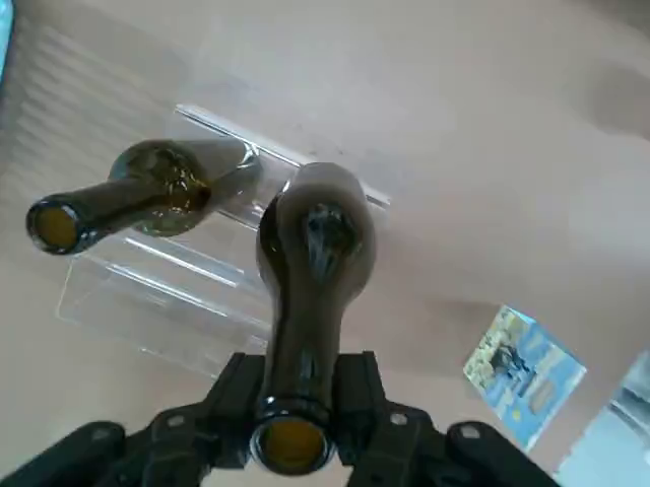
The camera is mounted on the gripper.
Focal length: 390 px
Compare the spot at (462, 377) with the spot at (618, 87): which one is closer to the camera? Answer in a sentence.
Of the spot at (462, 377) and the spot at (618, 87), the one in front from the camera's view is the spot at (618, 87).
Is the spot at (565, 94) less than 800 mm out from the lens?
yes
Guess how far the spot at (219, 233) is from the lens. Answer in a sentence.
The camera sees the spot at (219, 233) at a depth of 533 mm.
